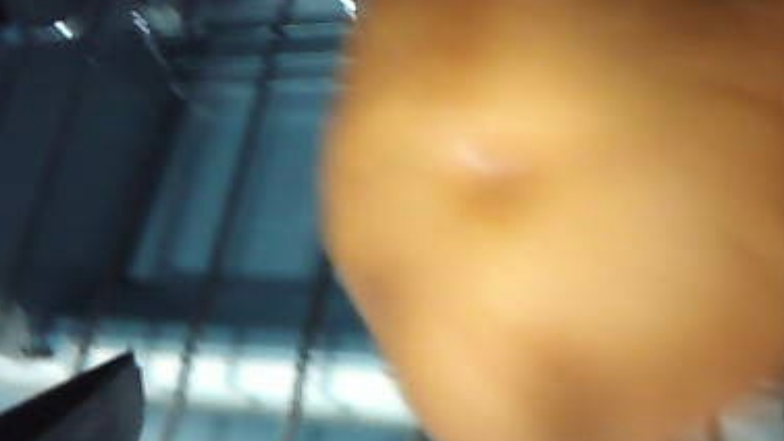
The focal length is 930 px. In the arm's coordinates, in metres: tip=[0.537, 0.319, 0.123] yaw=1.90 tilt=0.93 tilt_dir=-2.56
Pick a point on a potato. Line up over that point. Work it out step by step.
Potato: at (575, 179)
Where the gripper would land: (482, 378)
Offset right in the picture ≈ 0.024 m
Offset up in the picture ≈ 0.005 m
Picture right, in the arm's axes = (cos(yaw), sin(yaw)) = (cos(1.90), sin(1.90)) = (-0.323, 0.946)
Picture up, in the arm's axes = (-sin(yaw), cos(yaw)) = (-0.946, -0.323)
Move = offset right × picture right + offset up × picture up = 0.024 × (-0.323, 0.946) + 0.005 × (-0.946, -0.323) = (-0.012, 0.021) m
Target = tip + move = (0.537, 0.319) + (-0.012, 0.021) = (0.525, 0.340) m
Length of the move = √((-0.012)² + 0.021²) = 0.024 m
Lined up before moving (within 0.02 m)? 0.024 ≥ 0.02, so no
